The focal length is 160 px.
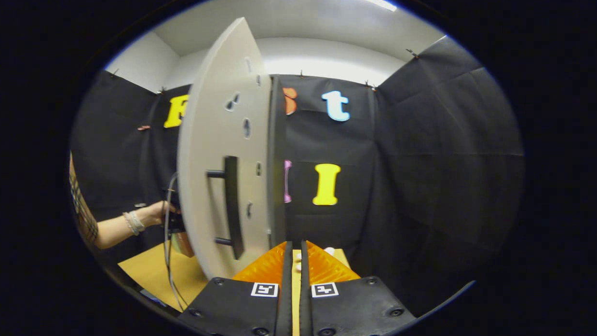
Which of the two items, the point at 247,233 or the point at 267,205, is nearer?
the point at 247,233

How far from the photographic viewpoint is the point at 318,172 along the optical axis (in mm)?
931

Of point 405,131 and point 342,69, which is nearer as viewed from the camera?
point 405,131

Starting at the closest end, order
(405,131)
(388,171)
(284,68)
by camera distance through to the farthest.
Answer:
(405,131), (388,171), (284,68)

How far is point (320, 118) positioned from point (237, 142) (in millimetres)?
782

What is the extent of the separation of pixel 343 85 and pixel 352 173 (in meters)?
0.700

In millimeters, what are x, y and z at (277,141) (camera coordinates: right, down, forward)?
(-69, -99, 492)

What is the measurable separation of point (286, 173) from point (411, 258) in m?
0.886

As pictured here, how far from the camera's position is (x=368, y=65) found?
949 mm

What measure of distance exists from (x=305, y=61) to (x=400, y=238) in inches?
58.60

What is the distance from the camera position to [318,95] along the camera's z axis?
2.971ft

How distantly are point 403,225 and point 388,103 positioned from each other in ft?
2.600

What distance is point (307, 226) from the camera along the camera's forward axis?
94.3 cm

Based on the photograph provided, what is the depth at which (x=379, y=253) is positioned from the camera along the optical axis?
718mm

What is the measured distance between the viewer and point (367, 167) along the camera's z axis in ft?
3.096

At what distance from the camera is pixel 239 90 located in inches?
8.23

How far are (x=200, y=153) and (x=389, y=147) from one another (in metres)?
0.914

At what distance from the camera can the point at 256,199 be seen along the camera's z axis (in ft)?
1.109

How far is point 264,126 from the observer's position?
0.396 m

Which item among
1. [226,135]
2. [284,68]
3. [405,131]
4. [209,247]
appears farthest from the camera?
[284,68]

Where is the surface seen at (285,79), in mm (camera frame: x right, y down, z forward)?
(-84, -692, 900)

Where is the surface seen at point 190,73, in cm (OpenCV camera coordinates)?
(-89.2, -90.9, 81.1)

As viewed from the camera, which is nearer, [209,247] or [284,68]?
[209,247]
